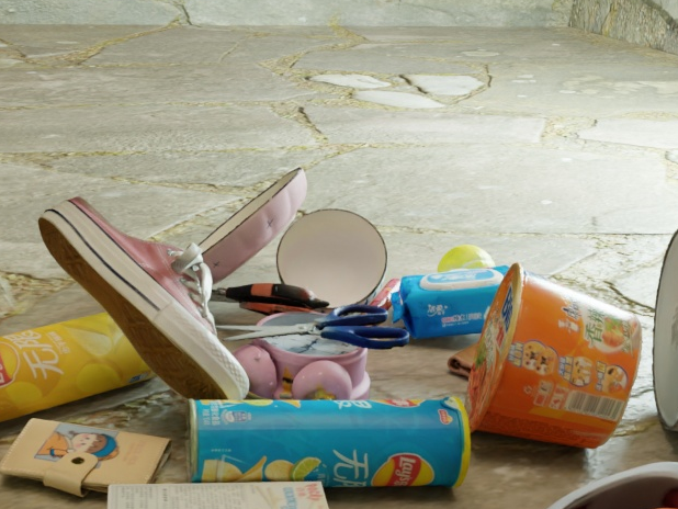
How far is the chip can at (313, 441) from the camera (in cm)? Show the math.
Opposite edges: (189, 441), (470, 441)
True size across the view ≈ 21.5 cm
Size in the image = 470 - 189 = 281 px
Focal length ≈ 1010 px
Depth = focal length × true size / size in the image = 1010 × 21.5 / 281 = 77.3 cm
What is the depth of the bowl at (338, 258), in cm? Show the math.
Opposite edges: (275, 258), (387, 258)
True size across the view ≈ 11.9 cm
Size in the image = 387 - 275 = 112 px
Depth = focal length × true size / size in the image = 1010 × 11.9 / 112 = 107.3 cm
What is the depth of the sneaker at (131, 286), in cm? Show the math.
Opposite edges: (70, 200), (244, 398)
True size across the view ≈ 21.8 cm
Size in the image = √((244 - 70)² + (398 - 200)²) = 264 px
Depth = focal length × true size / size in the image = 1010 × 21.8 / 264 = 83.4 cm
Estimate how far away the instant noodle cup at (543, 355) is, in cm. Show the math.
Opposite edges: (575, 291), (526, 439)
True size across the view ≈ 13.2 cm
Size in the image = √((575 - 526)² + (439 - 291)²) = 156 px
Depth = focal length × true size / size in the image = 1010 × 13.2 / 156 = 85.5 cm
